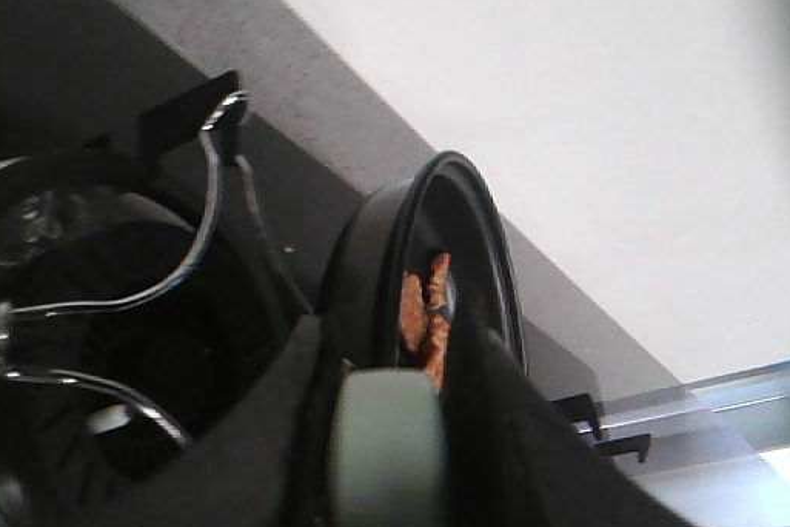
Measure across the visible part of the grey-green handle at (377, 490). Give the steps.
Actual size ≈ 1.4 cm
Edges: (330, 493), (444, 487)
Size in pixels = √((444 − 330)² + (493 − 487)²) = 114 px
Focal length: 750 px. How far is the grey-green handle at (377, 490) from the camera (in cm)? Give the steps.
Distance = focal length × actual size / size in pixels = 750 × 1.4 / 114 = 9.2 cm
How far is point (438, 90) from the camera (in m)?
0.541
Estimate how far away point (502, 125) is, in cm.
57.9
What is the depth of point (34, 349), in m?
0.213
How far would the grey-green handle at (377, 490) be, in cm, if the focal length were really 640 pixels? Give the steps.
Distance = focal length × actual size / size in pixels = 640 × 1.4 / 114 = 7.9 cm
